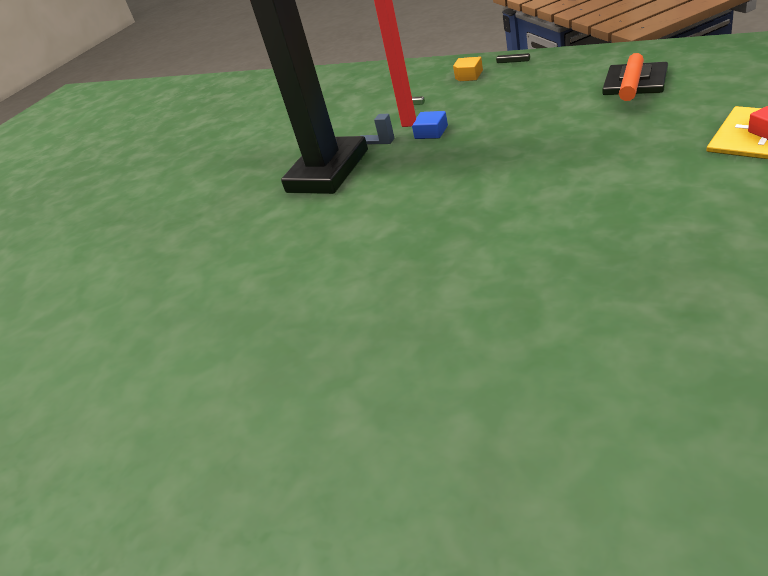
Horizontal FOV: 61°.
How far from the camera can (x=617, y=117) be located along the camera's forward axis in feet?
3.503

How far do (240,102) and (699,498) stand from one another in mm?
1293

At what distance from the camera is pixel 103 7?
5.979 m

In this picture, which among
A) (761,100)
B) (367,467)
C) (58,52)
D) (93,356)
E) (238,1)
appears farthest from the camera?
(238,1)

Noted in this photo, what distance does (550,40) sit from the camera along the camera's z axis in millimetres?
1647

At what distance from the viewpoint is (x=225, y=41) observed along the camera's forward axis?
200.05 inches

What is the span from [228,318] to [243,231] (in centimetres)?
21.7

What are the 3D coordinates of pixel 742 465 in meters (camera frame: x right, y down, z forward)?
(0.309, 0.153, 0.557)

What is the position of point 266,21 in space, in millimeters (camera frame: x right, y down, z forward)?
(-174, -394, 955)

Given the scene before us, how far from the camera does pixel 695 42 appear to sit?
1.221 m

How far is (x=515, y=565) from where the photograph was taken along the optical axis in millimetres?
534

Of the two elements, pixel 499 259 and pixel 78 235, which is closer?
pixel 499 259

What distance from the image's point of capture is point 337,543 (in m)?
0.585

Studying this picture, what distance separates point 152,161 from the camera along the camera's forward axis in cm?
135.7

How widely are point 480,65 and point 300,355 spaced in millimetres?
813

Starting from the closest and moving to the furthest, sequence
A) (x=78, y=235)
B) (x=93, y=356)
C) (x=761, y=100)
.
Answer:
(x=93, y=356), (x=761, y=100), (x=78, y=235)

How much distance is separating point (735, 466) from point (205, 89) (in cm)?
147.4

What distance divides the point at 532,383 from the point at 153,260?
2.157 ft

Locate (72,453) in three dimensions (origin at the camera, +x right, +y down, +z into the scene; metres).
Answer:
(-0.360, 0.191, 0.747)

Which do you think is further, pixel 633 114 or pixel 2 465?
pixel 633 114

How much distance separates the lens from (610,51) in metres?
1.275

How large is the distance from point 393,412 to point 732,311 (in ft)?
1.242

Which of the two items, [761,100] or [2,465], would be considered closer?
[2,465]
